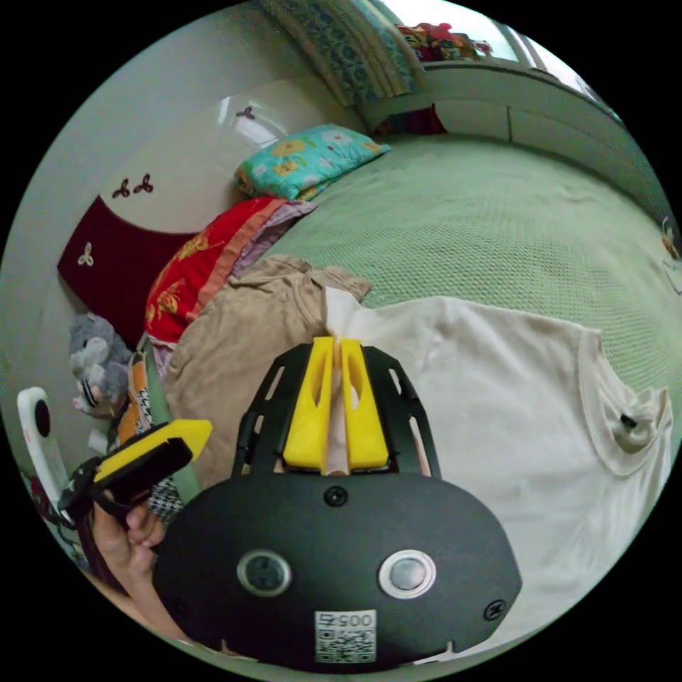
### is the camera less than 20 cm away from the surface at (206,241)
no

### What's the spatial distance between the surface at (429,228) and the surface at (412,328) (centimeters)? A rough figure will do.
20 cm

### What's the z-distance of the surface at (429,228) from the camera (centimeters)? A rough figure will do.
27 cm

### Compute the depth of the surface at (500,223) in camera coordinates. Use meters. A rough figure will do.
0.22 m

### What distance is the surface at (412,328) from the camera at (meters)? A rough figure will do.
0.18 m

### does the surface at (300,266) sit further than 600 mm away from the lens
no

